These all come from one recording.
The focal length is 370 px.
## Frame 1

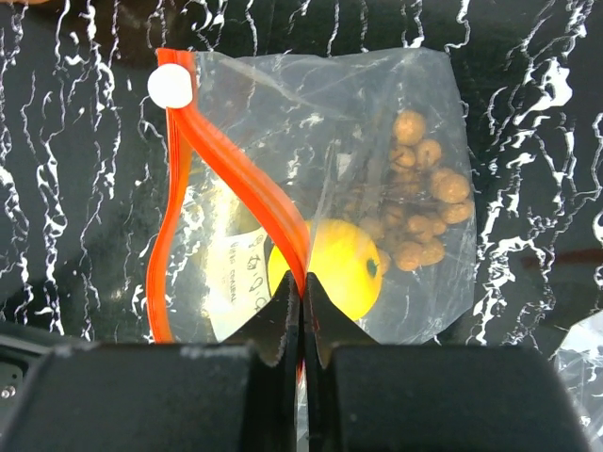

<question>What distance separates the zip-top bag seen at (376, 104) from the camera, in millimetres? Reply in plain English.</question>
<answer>The zip-top bag seen at (376, 104) sits about 330 millimeters away.</answer>
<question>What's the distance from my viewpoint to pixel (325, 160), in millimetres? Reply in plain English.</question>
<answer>That's 348 millimeters.</answer>
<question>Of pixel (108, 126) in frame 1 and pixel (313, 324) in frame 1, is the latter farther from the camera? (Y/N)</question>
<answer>N</answer>
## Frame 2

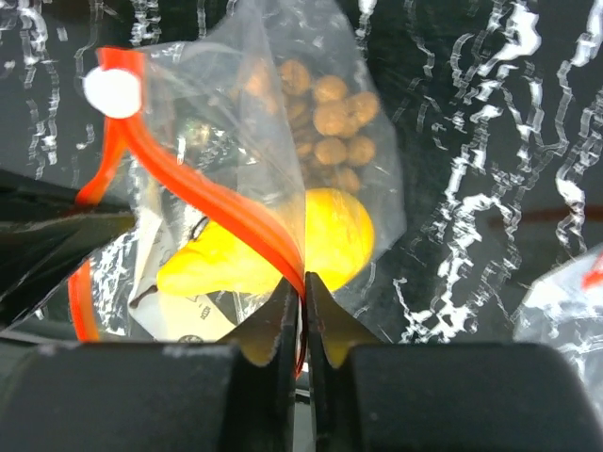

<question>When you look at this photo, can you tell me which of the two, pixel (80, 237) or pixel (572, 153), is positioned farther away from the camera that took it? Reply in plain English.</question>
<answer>Looks like pixel (572, 153).</answer>
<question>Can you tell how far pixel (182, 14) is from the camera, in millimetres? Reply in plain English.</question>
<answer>The camera is 308 millimeters from pixel (182, 14).</answer>
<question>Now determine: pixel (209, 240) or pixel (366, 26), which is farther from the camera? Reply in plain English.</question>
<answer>That would be pixel (366, 26).</answer>
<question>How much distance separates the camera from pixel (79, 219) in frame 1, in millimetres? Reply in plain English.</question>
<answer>395 millimeters or so.</answer>
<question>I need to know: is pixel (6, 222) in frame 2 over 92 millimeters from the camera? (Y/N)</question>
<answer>Y</answer>
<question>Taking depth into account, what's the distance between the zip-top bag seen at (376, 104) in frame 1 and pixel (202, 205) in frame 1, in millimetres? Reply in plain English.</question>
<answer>That's roughly 195 millimeters.</answer>
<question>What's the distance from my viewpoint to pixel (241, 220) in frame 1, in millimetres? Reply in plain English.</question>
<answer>It's 368 millimeters away.</answer>
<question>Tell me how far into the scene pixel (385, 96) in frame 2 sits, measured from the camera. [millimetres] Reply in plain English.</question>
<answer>Pixel (385, 96) in frame 2 sits about 314 millimeters away.</answer>
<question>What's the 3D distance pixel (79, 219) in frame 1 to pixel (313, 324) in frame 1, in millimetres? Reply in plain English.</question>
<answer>The distance is about 393 millimeters.</answer>
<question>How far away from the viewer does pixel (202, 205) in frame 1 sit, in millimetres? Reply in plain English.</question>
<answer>373 millimeters.</answer>
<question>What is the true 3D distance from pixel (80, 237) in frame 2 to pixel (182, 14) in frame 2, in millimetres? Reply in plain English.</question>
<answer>Straight line: 227 millimeters.</answer>
